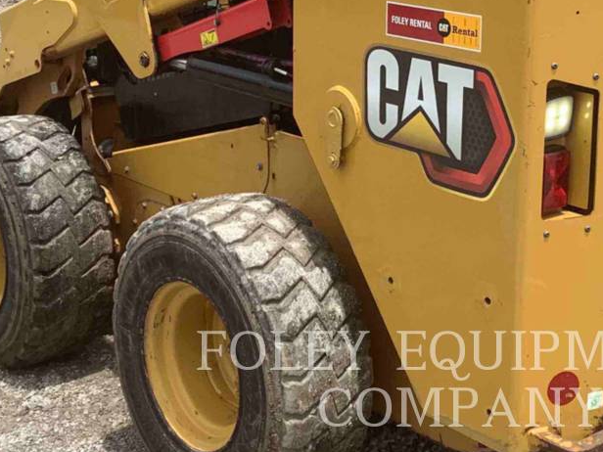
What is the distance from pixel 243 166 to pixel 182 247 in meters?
0.58

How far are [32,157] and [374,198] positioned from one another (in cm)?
161

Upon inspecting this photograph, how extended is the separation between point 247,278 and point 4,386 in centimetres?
162

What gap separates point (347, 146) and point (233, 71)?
73 cm

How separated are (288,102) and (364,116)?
0.45 meters

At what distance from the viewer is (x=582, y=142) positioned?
9.66 ft

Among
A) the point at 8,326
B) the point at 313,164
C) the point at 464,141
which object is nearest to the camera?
the point at 464,141

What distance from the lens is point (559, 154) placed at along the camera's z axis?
9.71 ft

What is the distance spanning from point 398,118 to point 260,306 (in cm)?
62

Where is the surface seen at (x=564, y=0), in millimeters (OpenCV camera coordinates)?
(599, -514, 2757)

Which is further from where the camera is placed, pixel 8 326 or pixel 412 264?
pixel 8 326

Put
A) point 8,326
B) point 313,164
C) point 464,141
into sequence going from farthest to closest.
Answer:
point 8,326 > point 313,164 > point 464,141

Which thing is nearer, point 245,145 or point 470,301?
point 470,301

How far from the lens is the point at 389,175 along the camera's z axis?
3194 millimetres

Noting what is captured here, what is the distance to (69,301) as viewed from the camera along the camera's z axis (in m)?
4.46

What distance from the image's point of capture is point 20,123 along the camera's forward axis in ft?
15.0

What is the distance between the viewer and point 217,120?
4179 mm

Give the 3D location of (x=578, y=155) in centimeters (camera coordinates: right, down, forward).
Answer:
(67, -17, 296)

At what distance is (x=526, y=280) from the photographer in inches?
114

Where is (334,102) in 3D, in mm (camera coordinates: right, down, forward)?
(87, -331, 3306)

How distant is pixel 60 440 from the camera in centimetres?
416

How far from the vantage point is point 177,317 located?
12.3ft
